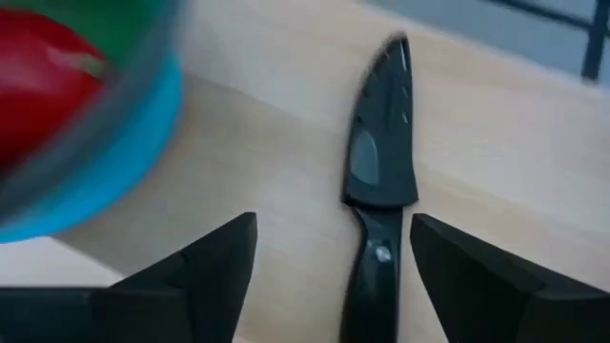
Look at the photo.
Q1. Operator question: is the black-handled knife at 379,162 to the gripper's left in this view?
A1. no

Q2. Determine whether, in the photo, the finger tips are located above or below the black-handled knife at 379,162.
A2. below

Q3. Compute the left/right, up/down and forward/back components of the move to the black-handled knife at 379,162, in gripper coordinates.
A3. right by 0.058 metres, down by 0.037 metres, forward by 0.181 metres

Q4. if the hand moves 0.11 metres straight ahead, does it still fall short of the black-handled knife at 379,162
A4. yes

